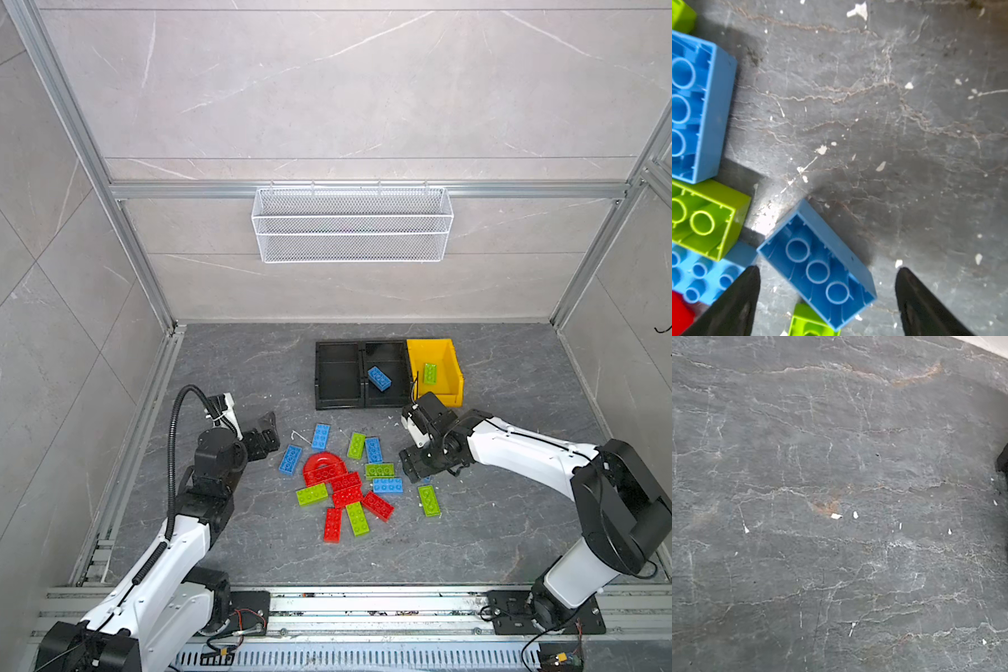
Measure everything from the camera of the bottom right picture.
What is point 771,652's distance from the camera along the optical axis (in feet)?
0.796

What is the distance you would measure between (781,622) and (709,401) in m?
0.170

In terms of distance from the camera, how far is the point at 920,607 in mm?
273

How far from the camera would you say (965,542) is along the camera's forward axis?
1.017 feet

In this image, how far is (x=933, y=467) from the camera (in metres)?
0.348

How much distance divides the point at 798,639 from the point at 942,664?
8.9 cm

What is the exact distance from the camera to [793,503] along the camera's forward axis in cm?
29.9

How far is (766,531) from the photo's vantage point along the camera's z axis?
0.928ft

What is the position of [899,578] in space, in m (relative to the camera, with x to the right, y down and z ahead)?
(0.042, 0.046, 0.282)

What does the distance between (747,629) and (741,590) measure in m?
0.022

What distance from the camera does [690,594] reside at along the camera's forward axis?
25.2cm

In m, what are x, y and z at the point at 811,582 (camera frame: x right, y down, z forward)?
(-0.015, 0.045, 0.269)

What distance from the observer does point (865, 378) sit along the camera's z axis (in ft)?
1.281

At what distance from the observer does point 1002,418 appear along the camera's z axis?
0.407 meters

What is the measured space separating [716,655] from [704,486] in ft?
0.341

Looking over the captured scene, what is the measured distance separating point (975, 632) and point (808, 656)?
109 millimetres

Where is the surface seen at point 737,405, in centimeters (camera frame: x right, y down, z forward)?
(-7.4, -7.0, 33.9)
